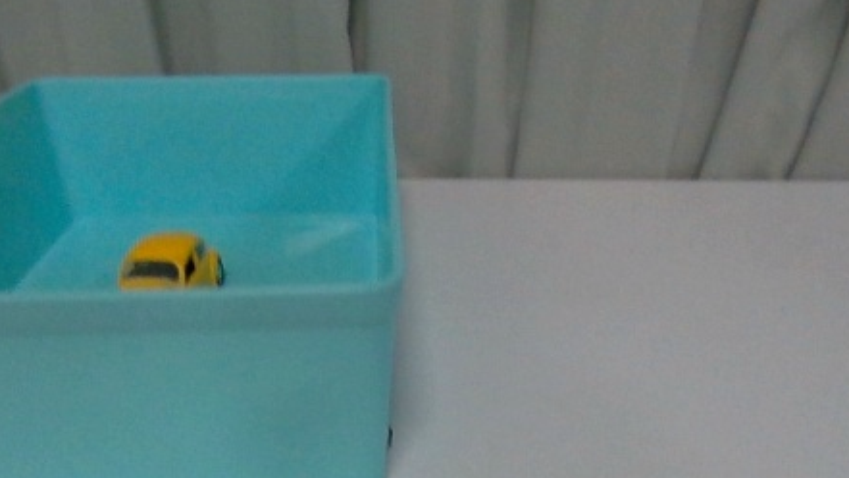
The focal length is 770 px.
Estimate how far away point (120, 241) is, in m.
0.555
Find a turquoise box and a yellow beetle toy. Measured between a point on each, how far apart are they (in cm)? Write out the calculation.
Turquoise box: pixel (104, 401), depth ~ 28.7 cm
Yellow beetle toy: pixel (172, 261), depth ~ 45.0 cm
Gap across the image ~ 7.3 cm
Depth gap = 45.0 - 28.7 = 16.3 cm
Distance = sqrt(gap across the image**2 + depth gap**2) = sqrt(7.3**2 + 16.3**2) = 17.9 cm
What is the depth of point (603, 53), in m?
0.582
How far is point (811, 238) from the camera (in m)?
0.601
